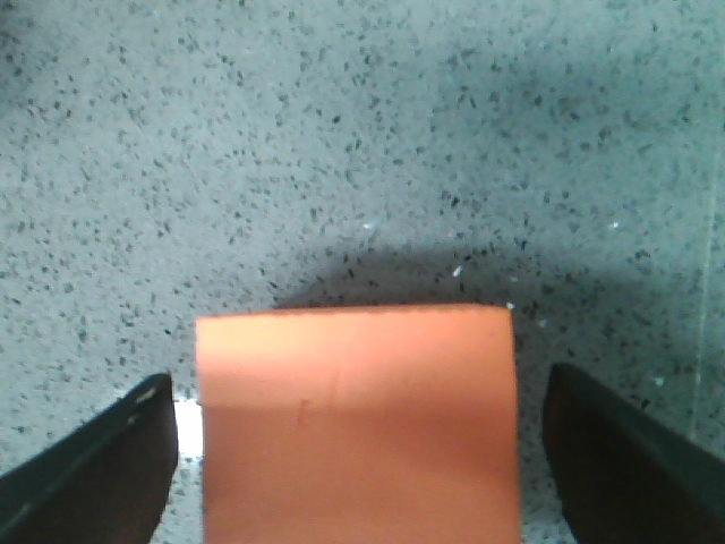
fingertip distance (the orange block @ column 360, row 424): 1.6 cm
